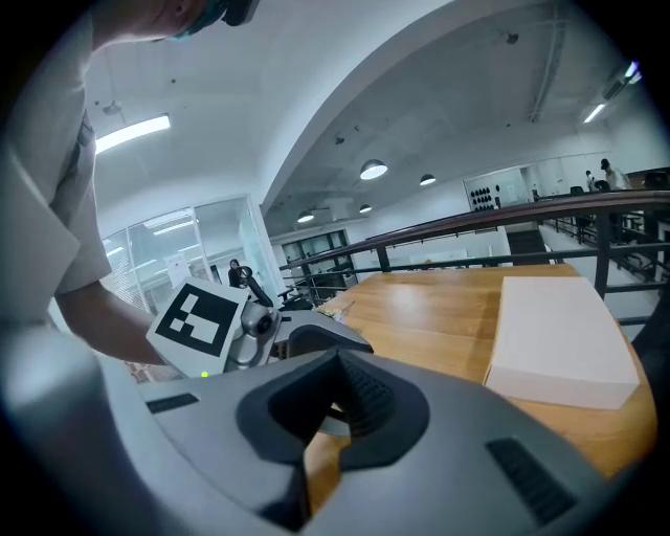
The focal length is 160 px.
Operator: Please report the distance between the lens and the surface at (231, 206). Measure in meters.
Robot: About 2.361 meters.
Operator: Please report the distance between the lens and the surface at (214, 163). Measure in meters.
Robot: Depth: 1.851 meters.
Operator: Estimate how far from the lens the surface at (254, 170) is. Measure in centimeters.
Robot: 224.1 centimeters, roughly.
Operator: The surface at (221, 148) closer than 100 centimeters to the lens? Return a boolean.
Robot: false
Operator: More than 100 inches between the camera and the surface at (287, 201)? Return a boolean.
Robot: true
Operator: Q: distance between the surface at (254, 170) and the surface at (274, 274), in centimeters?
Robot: Roughly 185.0 centimeters in a straight line.
